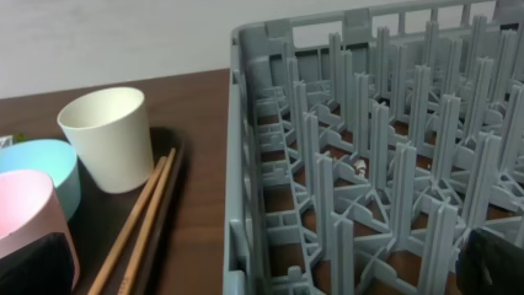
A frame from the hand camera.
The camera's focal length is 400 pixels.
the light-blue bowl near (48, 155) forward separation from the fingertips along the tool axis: 0.265 metres
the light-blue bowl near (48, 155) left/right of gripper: left
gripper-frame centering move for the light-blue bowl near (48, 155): left 0.207 metres / down 0.120 metres
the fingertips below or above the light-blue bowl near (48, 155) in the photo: below
